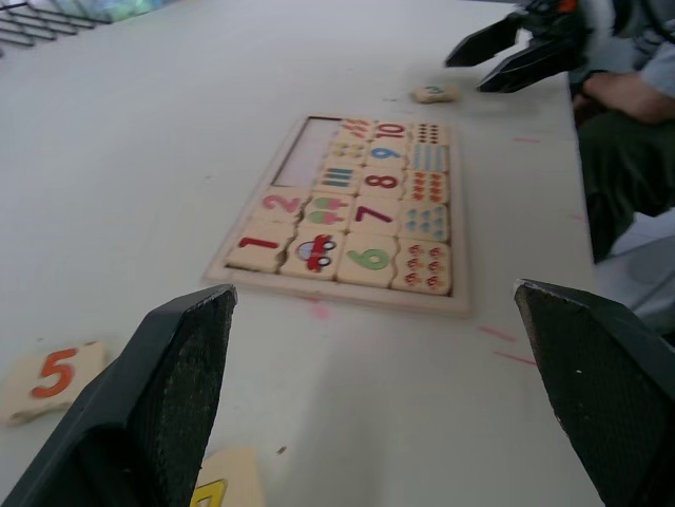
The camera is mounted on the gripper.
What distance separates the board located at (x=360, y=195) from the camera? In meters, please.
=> 0.253 m
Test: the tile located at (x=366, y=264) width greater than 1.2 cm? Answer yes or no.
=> yes
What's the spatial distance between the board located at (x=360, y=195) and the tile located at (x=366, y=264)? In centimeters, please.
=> 6.0 cm
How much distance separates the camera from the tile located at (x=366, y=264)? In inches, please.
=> 8.2 in
